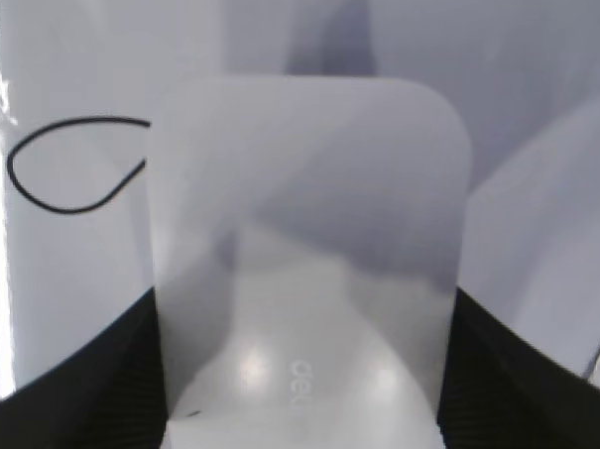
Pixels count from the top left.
Between the spot at pixel (83, 10) and the eraser at pixel (303, 237), which is nearer the lens? Answer in JSON.
=> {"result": "eraser at pixel (303, 237)"}
What's the camera-distance offset of the spot at pixel (571, 357) beyond the spot at pixel (550, 133), in millimeters? Answer in JSON.
=> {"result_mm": 32}
closer one? the spot at pixel (375, 260) / the spot at pixel (69, 324)
Answer in JSON.
=> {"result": "spot at pixel (375, 260)"}
